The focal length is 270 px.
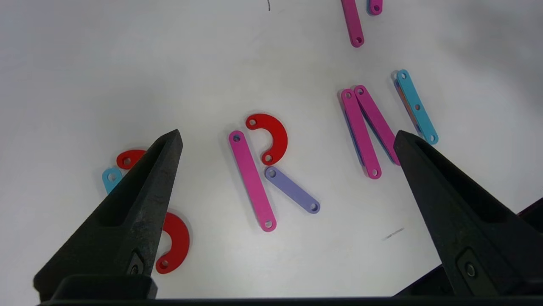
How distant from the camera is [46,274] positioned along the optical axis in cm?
6.4

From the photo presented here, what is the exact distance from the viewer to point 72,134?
31.7 centimetres

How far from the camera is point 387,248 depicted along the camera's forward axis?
37.9 centimetres

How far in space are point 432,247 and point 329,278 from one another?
163 millimetres

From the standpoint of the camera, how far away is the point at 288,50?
379 mm

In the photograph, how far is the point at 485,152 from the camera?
0.429 meters

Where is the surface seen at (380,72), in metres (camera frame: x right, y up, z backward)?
(0.166, 0.117, -0.404)

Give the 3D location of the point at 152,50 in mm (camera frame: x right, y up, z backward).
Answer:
(-147, 126, -344)

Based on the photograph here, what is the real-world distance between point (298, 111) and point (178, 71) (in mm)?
164

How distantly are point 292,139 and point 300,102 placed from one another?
2.04 inches

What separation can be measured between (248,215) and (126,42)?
0.265m

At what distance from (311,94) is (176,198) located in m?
0.222

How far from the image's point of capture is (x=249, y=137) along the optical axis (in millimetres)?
356

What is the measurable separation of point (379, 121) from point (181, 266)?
321mm

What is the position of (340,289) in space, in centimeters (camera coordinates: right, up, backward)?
(9.5, -18.3, -36.0)

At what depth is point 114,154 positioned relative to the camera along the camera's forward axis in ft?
1.058

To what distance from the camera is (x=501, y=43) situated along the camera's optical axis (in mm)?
458

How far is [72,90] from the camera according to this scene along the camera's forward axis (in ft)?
1.056

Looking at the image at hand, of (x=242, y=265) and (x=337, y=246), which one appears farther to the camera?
(x=337, y=246)

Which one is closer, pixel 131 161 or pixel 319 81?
pixel 131 161
